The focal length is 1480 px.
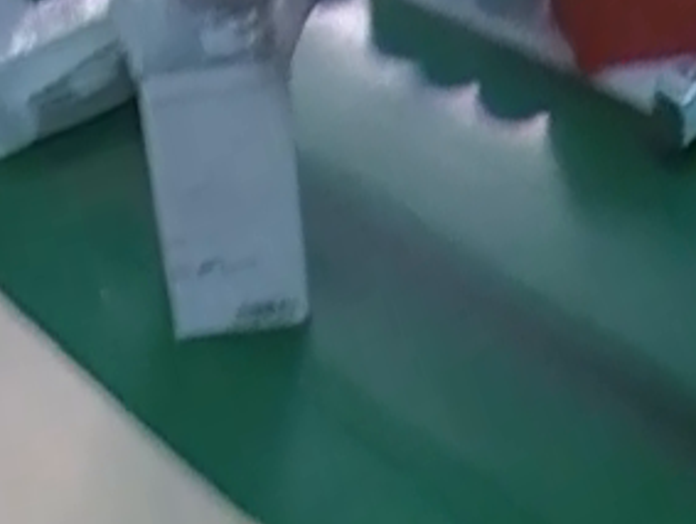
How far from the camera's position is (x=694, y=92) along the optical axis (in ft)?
3.016

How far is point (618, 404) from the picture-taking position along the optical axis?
38.25 inches

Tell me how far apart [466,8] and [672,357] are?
1.124ft

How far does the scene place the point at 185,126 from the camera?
73.5cm

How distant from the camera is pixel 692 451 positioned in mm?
968

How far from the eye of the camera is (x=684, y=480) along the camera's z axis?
3.203 feet

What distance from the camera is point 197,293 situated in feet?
2.601

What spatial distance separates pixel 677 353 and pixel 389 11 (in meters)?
0.397

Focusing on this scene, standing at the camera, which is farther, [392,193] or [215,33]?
[392,193]

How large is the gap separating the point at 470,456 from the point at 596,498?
85mm

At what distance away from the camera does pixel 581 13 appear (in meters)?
0.957

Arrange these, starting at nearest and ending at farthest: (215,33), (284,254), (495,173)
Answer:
1. (215,33)
2. (284,254)
3. (495,173)

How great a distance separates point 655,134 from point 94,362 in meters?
0.396

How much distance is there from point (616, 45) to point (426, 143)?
0.153 m

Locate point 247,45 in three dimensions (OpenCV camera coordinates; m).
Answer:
(-0.049, -0.104, 0.711)

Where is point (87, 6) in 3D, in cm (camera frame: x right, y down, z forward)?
(-16.9, -16.6, 94.8)

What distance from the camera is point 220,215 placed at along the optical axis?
77.3 centimetres

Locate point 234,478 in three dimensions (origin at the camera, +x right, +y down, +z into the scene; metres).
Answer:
(-0.079, 0.151, 1.031)

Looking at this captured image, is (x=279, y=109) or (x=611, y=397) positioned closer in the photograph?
(x=279, y=109)

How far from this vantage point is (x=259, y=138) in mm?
758

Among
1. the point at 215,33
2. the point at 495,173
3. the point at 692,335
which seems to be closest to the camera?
the point at 215,33

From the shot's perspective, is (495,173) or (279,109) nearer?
(279,109)

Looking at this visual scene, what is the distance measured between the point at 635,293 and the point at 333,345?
205 mm
